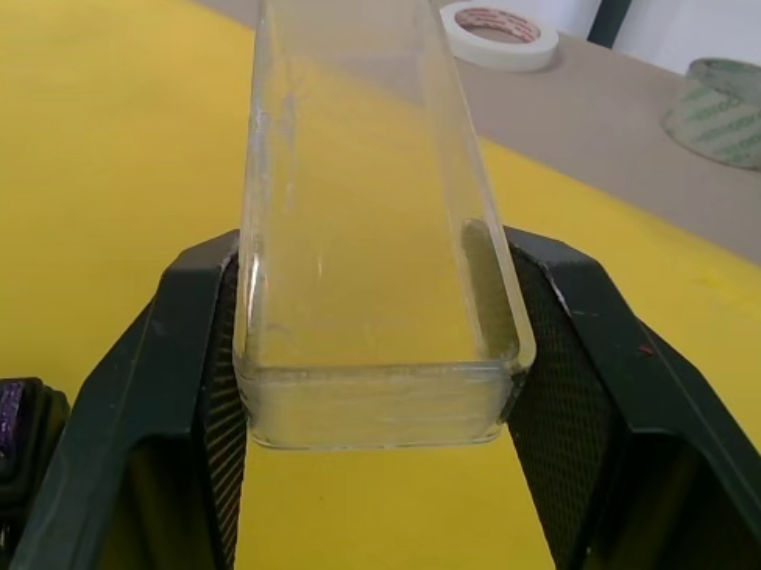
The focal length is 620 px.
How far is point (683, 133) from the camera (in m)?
0.398
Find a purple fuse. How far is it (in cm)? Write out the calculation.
Location: (5, 438)
Opposite edges: (3, 456), (15, 382)
Size in pixels = sqrt((15 - 3)**2 + (456 - 382)**2) = 75 px
Actual size ~ 2.0 cm
Distance = focal length * actual size / size in pixels = 620 * 2.0 / 75 = 16.5 cm
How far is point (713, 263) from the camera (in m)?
0.293
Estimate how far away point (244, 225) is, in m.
0.087
